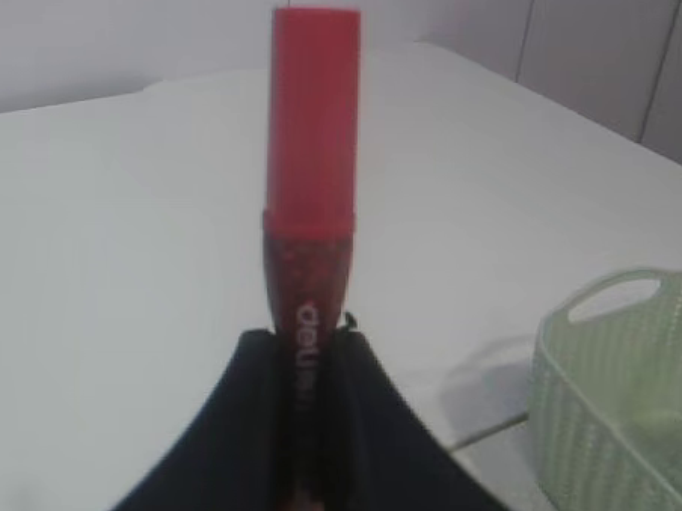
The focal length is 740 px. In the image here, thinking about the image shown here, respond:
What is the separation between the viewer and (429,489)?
0.258 ft

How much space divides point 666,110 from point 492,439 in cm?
100.5

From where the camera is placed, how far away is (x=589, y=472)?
14.06 inches

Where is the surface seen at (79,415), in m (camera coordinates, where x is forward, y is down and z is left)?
(0.434, 0.093, 0.153)

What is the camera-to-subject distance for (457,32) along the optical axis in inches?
40.41

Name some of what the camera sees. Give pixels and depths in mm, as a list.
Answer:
- red glue [311,178]: 101 mm

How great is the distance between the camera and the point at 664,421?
461mm

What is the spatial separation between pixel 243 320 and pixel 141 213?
0.538 ft

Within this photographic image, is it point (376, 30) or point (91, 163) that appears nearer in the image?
point (91, 163)

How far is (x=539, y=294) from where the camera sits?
1.833ft

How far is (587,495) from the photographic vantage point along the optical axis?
0.37 m

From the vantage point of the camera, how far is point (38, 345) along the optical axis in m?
0.48

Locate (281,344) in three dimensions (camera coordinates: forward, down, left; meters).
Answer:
(0.110, 0.013, 0.009)

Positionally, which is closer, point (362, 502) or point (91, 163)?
point (362, 502)

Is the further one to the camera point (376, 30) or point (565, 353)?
point (376, 30)

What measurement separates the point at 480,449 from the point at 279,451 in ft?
1.22

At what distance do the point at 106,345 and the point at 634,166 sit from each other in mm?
522

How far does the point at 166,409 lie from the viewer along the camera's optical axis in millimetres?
443
